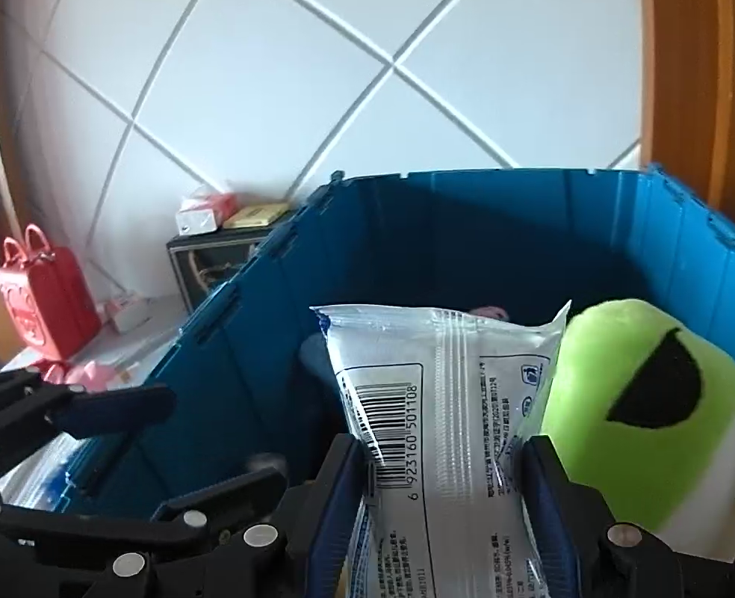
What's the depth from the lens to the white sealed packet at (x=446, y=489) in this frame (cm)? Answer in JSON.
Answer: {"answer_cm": 10.0}
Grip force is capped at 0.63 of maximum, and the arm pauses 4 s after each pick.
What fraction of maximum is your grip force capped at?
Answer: 0.63 of maximum
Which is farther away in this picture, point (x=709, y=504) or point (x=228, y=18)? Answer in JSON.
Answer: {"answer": "point (x=228, y=18)"}
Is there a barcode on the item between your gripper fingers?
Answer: Yes, a barcode is printed on it.
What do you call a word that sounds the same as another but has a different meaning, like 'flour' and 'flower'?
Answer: A homophone
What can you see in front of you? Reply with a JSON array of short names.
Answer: ["printed plastic packet", "large bin", "plush toy", "small bag with handles", "tiled wall", "gripper fingers"]
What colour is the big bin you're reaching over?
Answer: The big bin is blue.
